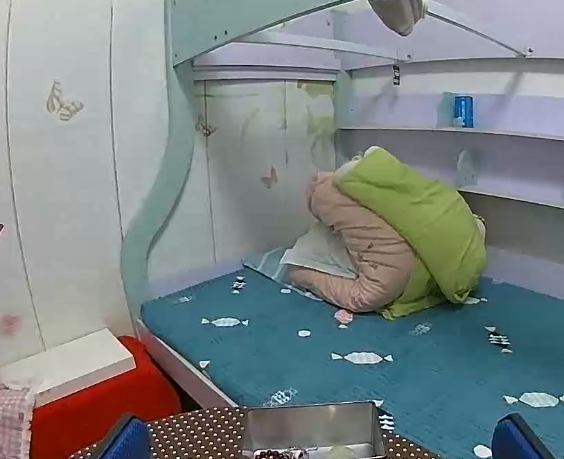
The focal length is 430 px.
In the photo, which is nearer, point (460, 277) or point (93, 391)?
point (93, 391)

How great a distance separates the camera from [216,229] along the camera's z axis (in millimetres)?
1820

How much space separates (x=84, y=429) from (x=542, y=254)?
5.806ft

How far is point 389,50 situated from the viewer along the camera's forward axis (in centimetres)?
171.4

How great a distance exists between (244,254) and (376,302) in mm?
736

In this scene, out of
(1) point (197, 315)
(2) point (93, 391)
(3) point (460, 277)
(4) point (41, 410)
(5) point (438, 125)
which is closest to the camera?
(4) point (41, 410)

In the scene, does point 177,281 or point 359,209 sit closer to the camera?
point 359,209

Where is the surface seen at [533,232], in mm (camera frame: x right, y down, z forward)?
(967, -18, 1458)

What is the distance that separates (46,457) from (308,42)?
165.6cm

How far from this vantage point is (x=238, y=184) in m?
1.855

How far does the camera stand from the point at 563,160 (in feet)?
4.205

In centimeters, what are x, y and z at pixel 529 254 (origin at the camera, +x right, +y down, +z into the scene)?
(96.9, 7.1, 148.7)

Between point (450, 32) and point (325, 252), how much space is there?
1.079 metres

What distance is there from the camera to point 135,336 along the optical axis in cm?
163.5

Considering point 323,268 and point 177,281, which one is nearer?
point 323,268

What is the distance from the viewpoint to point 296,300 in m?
1.586

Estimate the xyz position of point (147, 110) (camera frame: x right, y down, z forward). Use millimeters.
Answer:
(-516, -469, 1555)

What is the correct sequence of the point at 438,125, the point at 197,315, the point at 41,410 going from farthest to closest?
the point at 438,125 > the point at 197,315 > the point at 41,410

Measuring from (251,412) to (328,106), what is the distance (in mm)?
1868

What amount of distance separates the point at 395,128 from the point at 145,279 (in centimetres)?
121.7

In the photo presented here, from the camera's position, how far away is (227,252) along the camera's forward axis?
186.9 centimetres

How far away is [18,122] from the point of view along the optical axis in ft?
4.132

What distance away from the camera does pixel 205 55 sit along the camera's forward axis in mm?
1608
